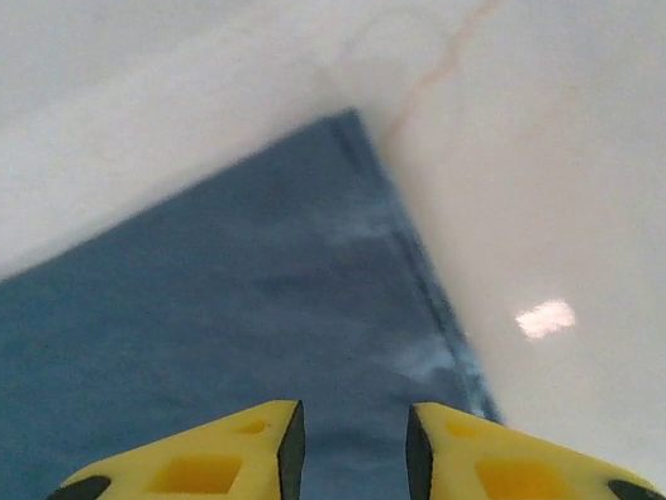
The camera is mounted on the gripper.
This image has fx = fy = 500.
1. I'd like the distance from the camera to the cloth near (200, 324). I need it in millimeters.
173 mm from the camera.
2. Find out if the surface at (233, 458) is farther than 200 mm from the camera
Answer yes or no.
No.
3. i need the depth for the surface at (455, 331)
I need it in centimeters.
I'd estimate 17 cm.
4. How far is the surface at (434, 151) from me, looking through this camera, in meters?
Approximately 0.15 m.
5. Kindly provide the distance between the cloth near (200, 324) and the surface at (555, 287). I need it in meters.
~0.12 m
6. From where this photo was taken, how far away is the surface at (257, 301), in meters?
Maybe 0.17 m.
